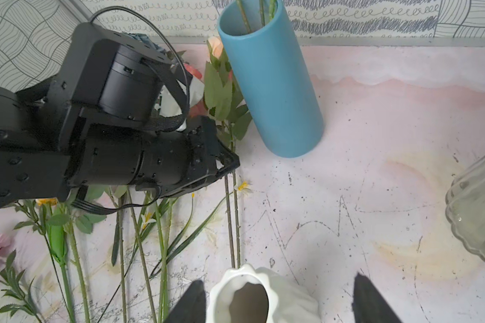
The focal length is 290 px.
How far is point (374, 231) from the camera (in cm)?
35.9
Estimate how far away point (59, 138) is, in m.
0.205
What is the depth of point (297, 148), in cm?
41.3
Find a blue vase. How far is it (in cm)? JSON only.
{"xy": [266, 59], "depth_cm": 29.0}
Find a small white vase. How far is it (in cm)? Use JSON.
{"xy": [258, 298], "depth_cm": 20.8}
